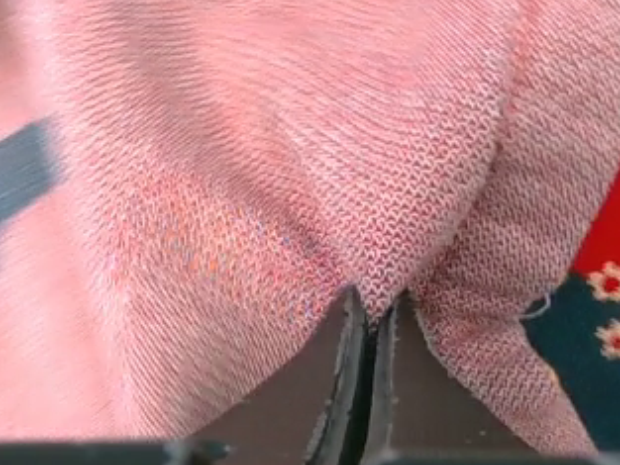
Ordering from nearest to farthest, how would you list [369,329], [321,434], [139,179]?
[321,434] → [369,329] → [139,179]

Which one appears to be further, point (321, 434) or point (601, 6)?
point (601, 6)

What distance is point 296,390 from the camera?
0.09m

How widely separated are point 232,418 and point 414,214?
0.219ft

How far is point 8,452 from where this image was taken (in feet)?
0.12

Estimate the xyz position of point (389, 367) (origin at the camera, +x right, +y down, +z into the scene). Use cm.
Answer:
(1.0, 1.7, 10.0)

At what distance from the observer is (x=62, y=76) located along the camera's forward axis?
0.17m

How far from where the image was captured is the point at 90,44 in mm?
172

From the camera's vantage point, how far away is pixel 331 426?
0.276ft

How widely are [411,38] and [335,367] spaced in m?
0.09

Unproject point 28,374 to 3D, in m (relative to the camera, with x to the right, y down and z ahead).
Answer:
(-0.062, 0.032, 0.184)

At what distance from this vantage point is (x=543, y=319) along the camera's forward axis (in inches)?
6.79

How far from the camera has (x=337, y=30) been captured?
16.9 centimetres

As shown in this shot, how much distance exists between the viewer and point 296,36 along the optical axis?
0.17 meters

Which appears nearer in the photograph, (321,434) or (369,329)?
(321,434)

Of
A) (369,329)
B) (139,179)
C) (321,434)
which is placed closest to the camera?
(321,434)

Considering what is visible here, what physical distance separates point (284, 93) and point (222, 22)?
2.5cm

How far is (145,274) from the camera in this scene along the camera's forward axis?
0.16m

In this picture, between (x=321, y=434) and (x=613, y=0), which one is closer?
(x=321, y=434)

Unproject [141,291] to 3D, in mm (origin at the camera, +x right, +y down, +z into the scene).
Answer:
(-32, 11, 156)

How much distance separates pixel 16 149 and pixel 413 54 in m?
0.10

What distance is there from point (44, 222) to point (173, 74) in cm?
4.7

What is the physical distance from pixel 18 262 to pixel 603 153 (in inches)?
5.32
